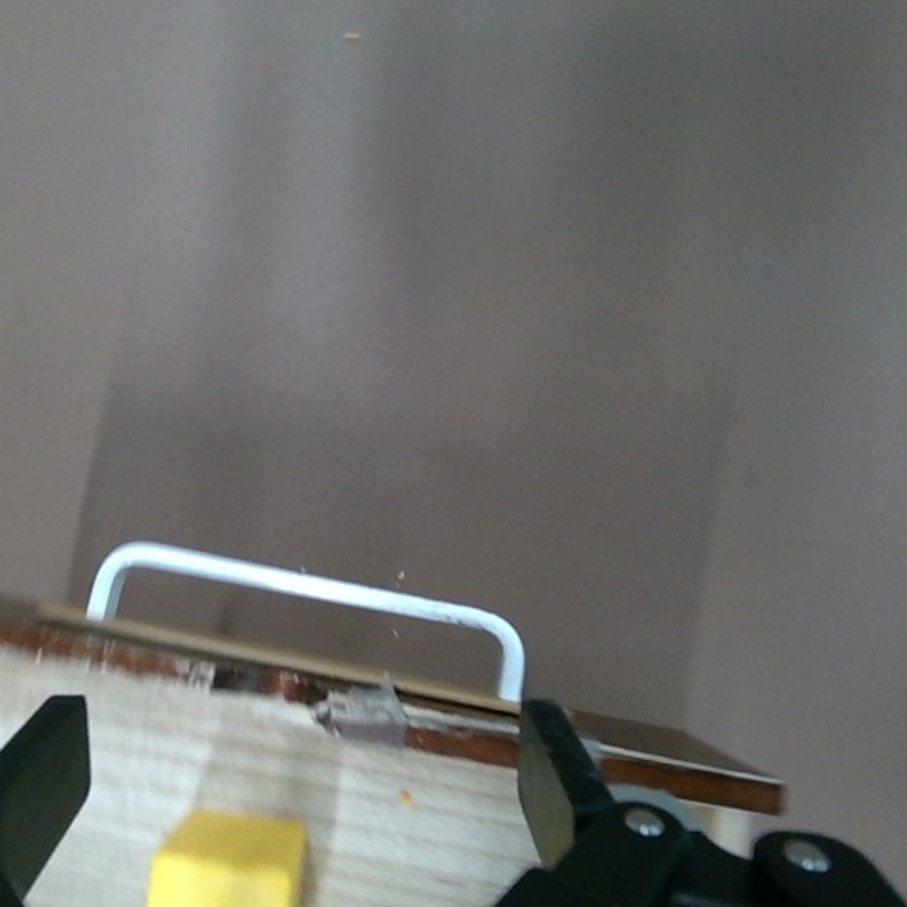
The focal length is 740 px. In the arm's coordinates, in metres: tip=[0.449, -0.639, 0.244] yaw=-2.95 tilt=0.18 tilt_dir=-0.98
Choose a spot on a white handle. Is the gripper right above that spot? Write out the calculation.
White handle: at (102, 609)
Where the gripper would land: (365, 607)
Gap right in the image ≈ -0.102 m
Gap up in the image ≈ 0.014 m
Image right, in the arm's axes = (cos(yaw), sin(yaw)) = (cos(-2.95), sin(-2.95)) = (-0.982, -0.190)
Image up, in the arm's axes = (-sin(yaw), cos(yaw)) = (0.190, -0.982)
Move = gap right * image right + gap up * image up = -0.102 * (-0.982, -0.190) + 0.014 * (0.190, -0.982) = (0.103, 0.006) m
Goal = tip + move = (0.449, -0.639) + (0.103, 0.006) = (0.552, -0.633) m
Length of the move = sqrt(0.103^2 + 0.006^2) = 0.103 m
Lined up (within 0.02 m)? 0.103 >= 0.02, so no
